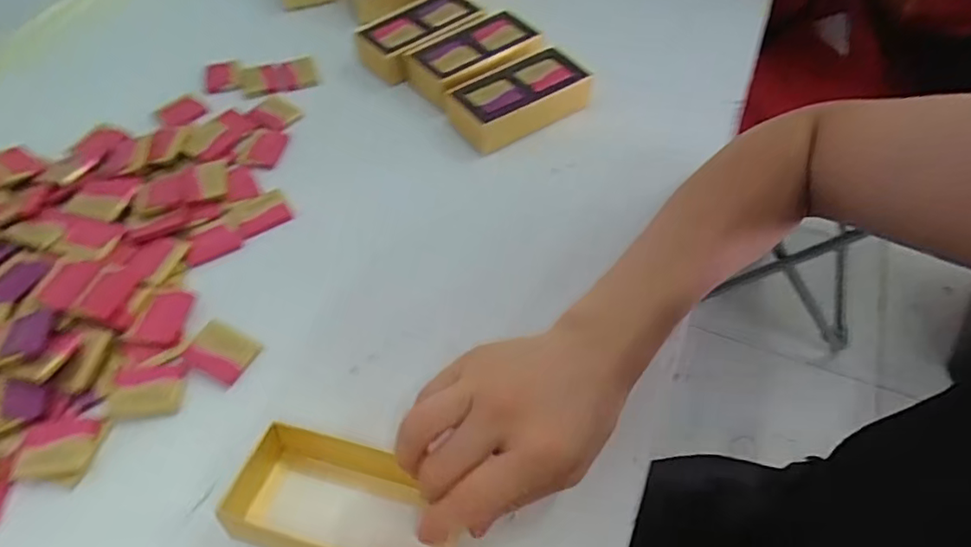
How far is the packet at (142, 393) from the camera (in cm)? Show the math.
Opposite edges: (107, 398), (185, 387)
Real size ≈ 4.8 cm
Apparent size = √((185 - 107)² + (398 - 387)²) = 79 px
Focal length ≈ 570 px
Depth = focal length × real size / apparent size = 570 × 4.8 / 79 = 34.6 cm
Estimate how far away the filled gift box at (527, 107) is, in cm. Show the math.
Opposite edges: (454, 129), (584, 68)
Real size ≈ 12.1 cm
Apparent size = √((584 - 454)² + (129 - 68)²) = 144 px
Depth = focal length × real size / apparent size = 570 × 12.1 / 144 = 47.9 cm
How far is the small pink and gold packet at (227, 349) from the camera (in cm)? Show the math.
Opposite edges: (194, 336), (248, 367)
Real size ≈ 4.0 cm
Apparent size = √((248 - 194)² + (367 - 336)²) = 62 px
Depth = focal length × real size / apparent size = 570 × 4.0 / 62 = 36.8 cm
